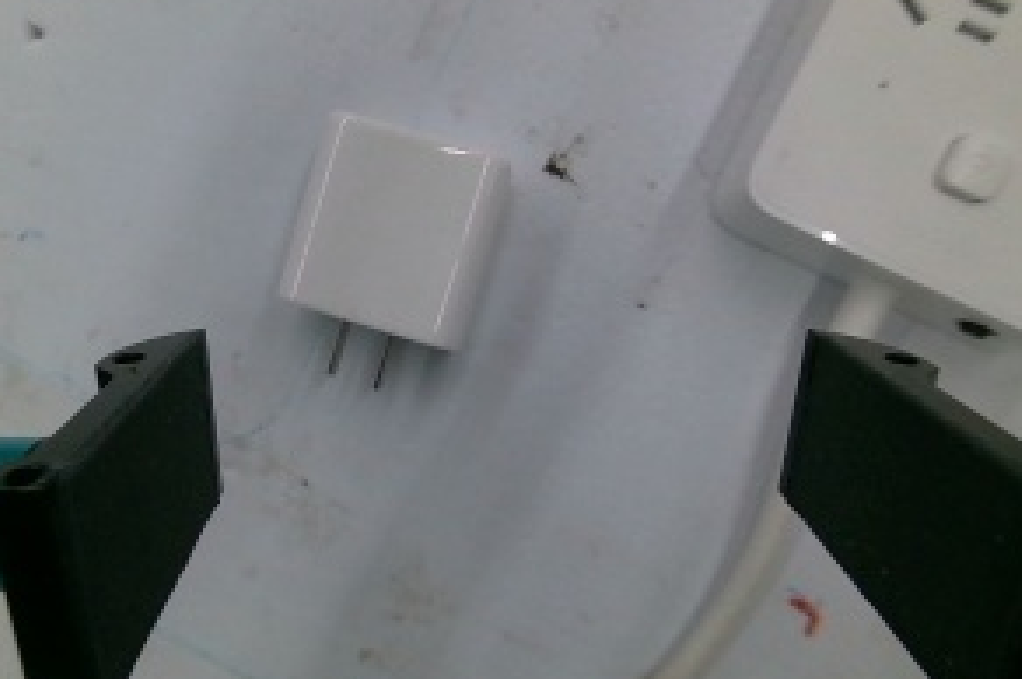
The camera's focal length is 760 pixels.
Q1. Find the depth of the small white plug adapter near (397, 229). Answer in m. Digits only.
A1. 0.197

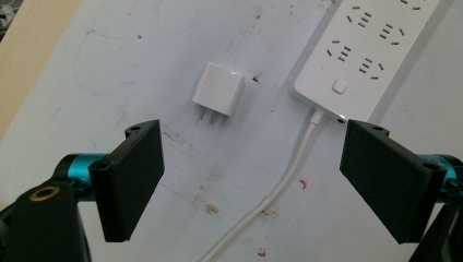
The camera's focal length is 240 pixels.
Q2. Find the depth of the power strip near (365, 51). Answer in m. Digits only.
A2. 0.248

